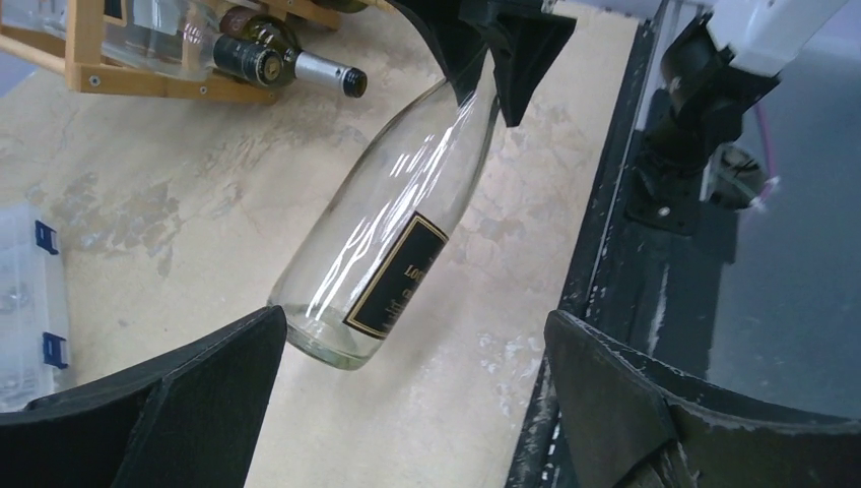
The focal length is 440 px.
In image coordinates, is the wine rack near (93, 73) located right or left of the wine bottle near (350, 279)? left
When the label is moved to the wine rack near (93, 73), does it go right or left in the photo? left
Picture-wise, does getting the wine rack near (93, 73) to the wine bottle require moving it down or up? down
Suppose the label doesn't move. Would the black cap near (353, 78) have to travel farther from the camera or closer to the camera to reach it? closer
Moving the wine rack near (93, 73) toward the black cap near (353, 78): is that a move to the left or to the right in this view? right
